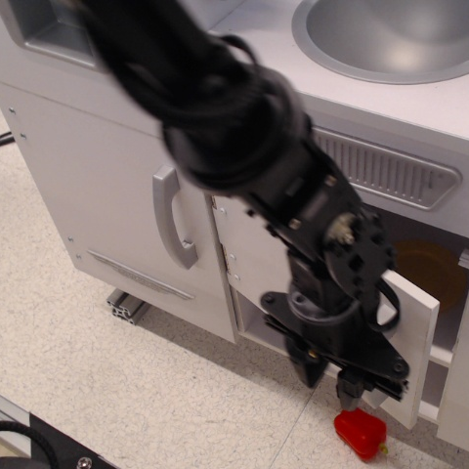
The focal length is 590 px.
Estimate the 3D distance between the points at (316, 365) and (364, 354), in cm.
6.7
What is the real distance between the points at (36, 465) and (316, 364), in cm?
18.7
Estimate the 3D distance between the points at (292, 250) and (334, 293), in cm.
3.0
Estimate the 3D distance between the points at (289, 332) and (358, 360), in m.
0.052
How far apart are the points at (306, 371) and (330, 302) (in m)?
0.105
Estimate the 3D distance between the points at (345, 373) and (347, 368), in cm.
0.3
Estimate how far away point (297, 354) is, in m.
0.369
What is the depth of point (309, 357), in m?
0.379
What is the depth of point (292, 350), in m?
0.369
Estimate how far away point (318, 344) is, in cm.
34.6
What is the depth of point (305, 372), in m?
0.387
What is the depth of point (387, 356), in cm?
33.7
